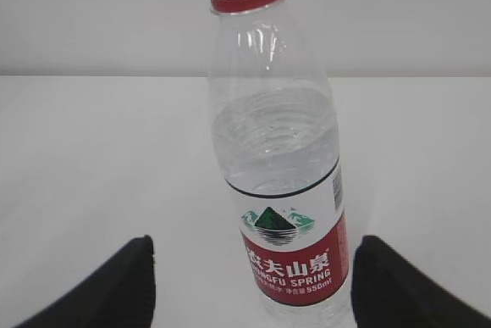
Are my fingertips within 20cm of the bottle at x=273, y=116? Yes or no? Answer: yes
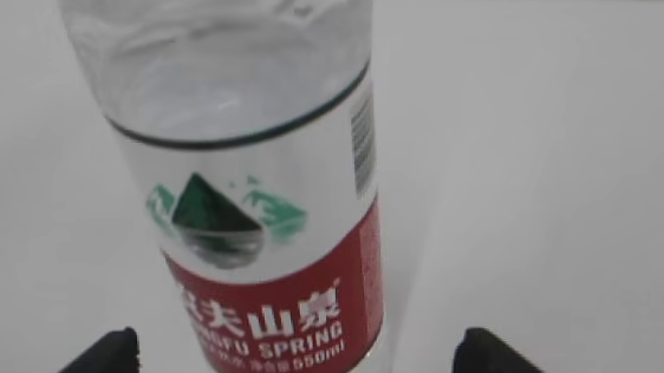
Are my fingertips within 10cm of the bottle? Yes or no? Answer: yes
